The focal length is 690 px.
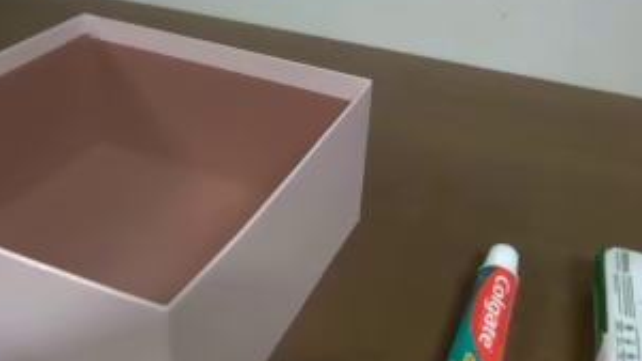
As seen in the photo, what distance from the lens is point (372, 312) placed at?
35.6 cm

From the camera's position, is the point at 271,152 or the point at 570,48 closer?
the point at 271,152

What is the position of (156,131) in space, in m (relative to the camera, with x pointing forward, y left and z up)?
(0.448, 0.106, 0.032)

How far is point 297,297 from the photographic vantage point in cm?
34.4

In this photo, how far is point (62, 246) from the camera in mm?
384

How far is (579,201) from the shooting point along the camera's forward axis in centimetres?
44.9

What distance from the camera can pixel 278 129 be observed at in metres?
0.409

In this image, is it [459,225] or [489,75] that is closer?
[459,225]

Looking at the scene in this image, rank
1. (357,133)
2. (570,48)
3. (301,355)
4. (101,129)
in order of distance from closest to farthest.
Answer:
(301,355) < (357,133) < (101,129) < (570,48)

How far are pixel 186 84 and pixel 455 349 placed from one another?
8.60 inches

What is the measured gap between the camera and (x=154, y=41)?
0.411m

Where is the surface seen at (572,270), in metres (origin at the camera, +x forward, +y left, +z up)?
(0.391, -0.141, -0.050)

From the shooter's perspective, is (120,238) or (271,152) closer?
(120,238)

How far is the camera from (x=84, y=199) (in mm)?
421

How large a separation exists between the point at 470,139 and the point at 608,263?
176 mm

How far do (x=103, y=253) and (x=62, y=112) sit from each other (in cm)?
9.9

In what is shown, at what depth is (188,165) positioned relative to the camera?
1.492 feet

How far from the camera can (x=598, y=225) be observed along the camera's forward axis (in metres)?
0.427

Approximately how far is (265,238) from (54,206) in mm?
191

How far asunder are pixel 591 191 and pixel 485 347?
19.2 centimetres

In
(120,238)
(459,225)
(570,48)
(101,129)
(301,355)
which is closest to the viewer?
(301,355)

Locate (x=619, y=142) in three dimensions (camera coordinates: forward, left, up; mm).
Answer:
(517, -226, 29)

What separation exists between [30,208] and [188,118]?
105 millimetres
